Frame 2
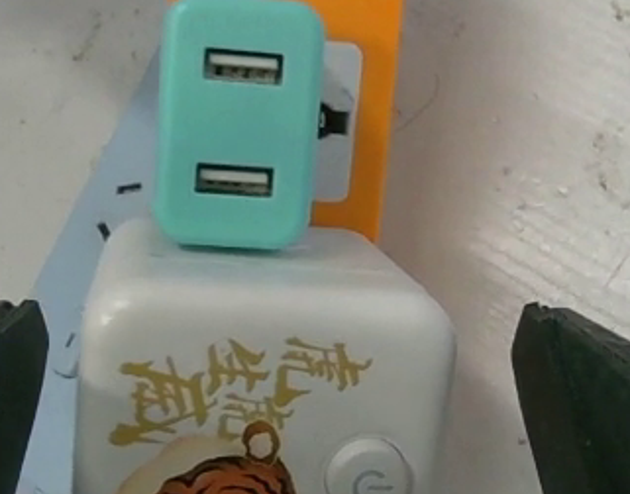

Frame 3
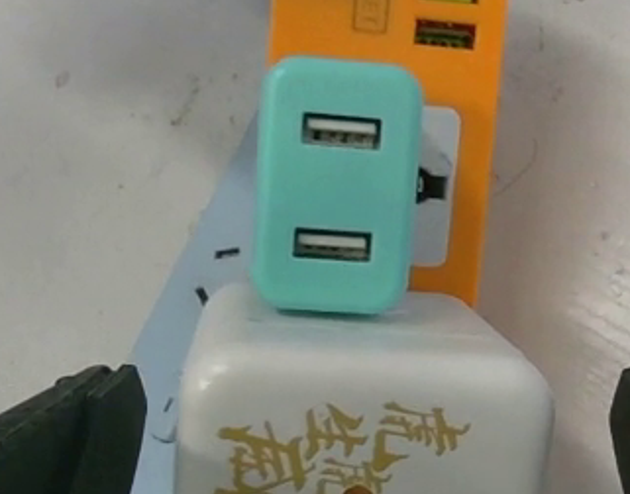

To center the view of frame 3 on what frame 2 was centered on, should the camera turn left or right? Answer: right
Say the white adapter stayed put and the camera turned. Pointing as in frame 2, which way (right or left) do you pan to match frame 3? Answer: left
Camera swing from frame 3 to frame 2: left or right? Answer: right
